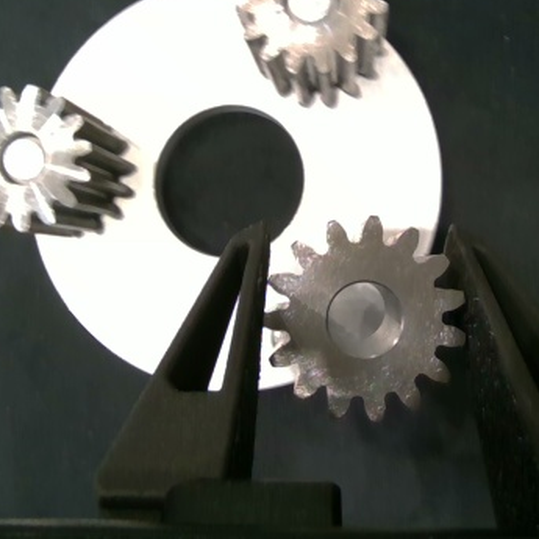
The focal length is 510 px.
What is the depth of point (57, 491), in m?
0.178
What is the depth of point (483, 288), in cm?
9.6
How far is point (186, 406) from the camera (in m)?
0.073
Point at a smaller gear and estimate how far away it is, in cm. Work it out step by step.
Location: (41, 155)
Edges: (35, 231), (50, 95)
Apparent span = sqrt((50 - 35)^2 + (231 - 95)^2) = 137 px
True span ≈ 4.0 cm
Depth = focal length * true span / apparent span = 510 * 4.0 / 137 = 14.9 cm
